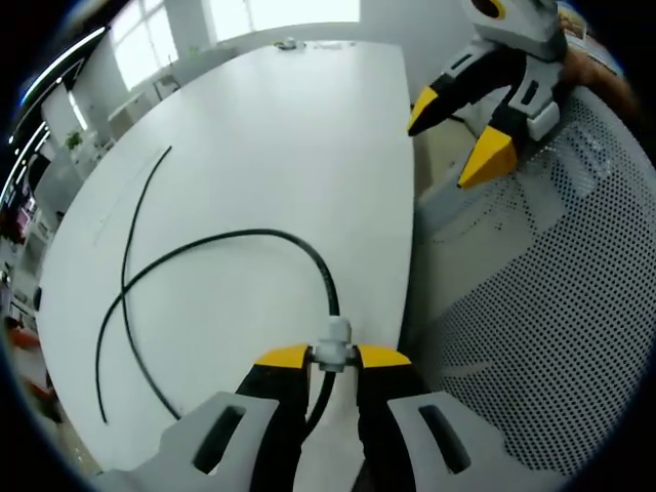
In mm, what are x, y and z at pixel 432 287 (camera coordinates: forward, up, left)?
(202, -41, -103)

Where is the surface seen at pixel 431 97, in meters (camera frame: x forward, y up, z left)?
(0.133, 0.123, -0.082)

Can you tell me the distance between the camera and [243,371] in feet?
0.537

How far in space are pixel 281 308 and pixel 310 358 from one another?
0.100m

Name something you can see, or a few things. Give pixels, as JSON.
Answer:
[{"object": "small white cable gland", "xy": [330, 350]}, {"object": "mesh chair seat", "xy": [533, 339]}]

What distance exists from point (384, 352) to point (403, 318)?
4.60 inches

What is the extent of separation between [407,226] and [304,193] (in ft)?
0.423

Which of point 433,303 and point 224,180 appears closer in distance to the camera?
point 433,303

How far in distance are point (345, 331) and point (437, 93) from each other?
7.50 inches

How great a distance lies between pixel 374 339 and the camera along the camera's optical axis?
17.7 cm

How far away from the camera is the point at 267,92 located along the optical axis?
462mm

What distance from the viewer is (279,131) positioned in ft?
1.116

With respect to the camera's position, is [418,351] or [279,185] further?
[279,185]

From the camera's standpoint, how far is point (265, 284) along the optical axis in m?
0.206

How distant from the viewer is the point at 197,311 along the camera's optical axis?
19.1cm

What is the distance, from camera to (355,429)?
0.137 metres

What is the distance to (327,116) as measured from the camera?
36.1cm

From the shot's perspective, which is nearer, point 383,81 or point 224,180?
point 224,180
